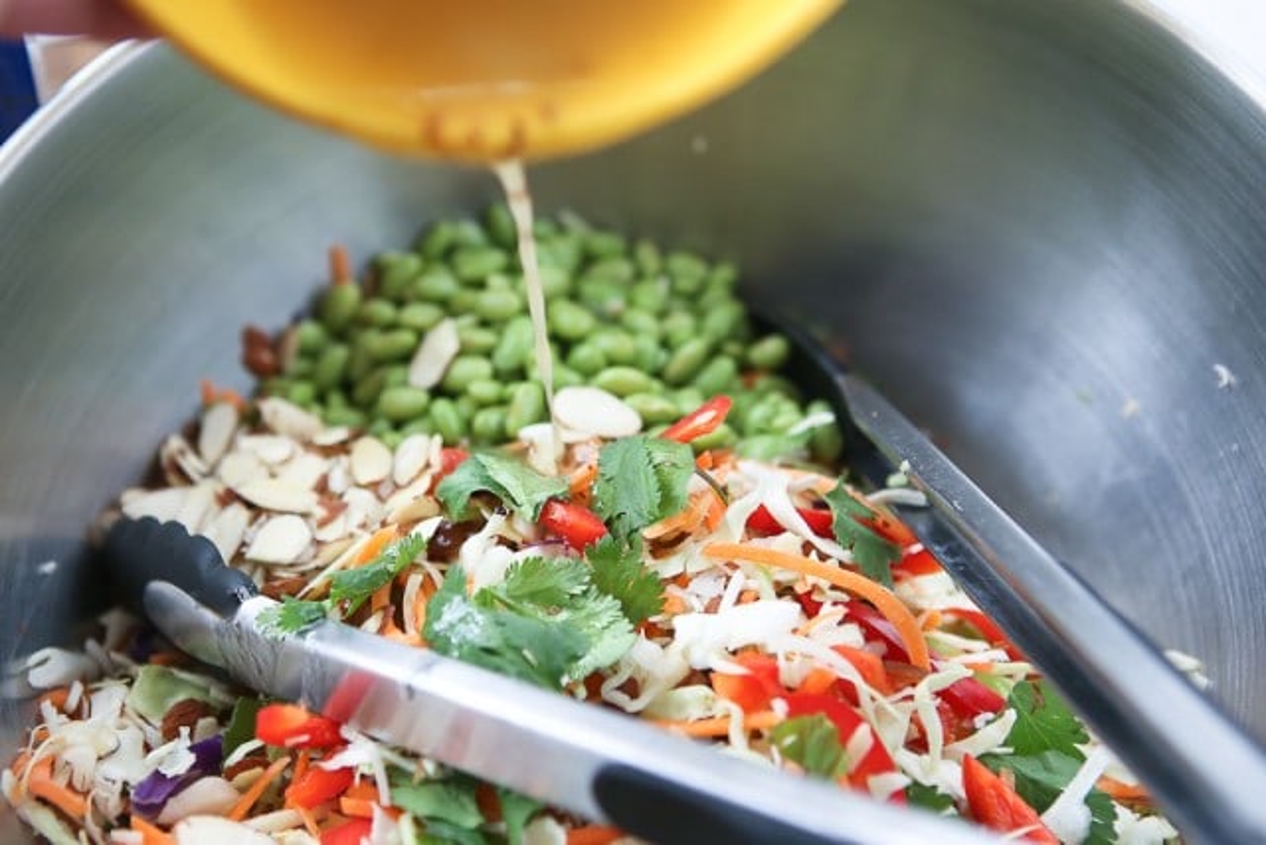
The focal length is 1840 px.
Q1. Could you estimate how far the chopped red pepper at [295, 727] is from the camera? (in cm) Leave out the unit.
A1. 35.6

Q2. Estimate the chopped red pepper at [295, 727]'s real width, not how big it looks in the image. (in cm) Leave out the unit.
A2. 0.8

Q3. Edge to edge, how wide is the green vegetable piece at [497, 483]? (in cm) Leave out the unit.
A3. 1.9

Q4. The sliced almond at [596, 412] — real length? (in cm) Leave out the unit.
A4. 2.1

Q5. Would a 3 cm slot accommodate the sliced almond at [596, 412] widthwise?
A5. yes

